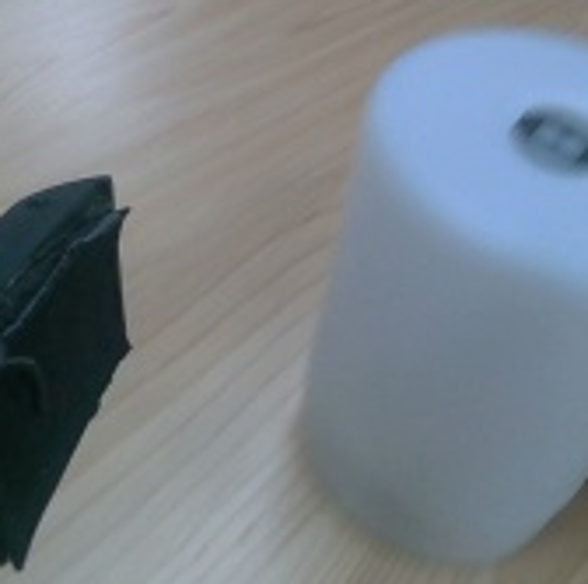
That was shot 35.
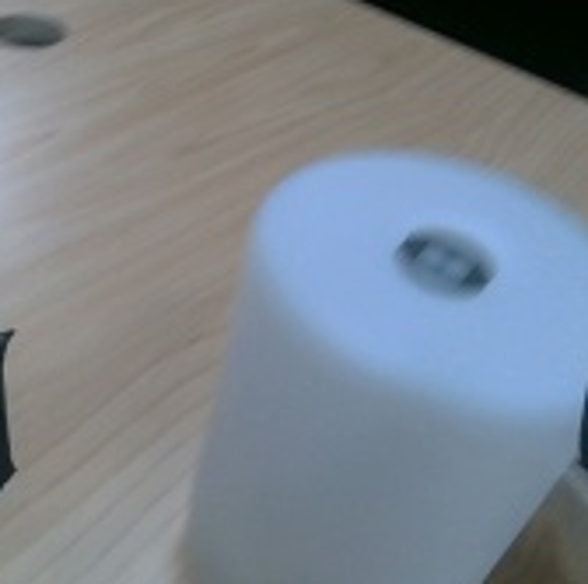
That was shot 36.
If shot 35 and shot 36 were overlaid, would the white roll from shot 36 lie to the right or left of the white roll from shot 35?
Left

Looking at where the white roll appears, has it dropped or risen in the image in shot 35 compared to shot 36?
Risen

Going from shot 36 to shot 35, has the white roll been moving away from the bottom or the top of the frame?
The bottom

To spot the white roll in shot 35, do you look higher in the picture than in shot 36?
Yes

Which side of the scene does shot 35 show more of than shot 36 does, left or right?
Left

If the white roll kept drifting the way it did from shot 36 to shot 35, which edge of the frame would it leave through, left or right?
Right

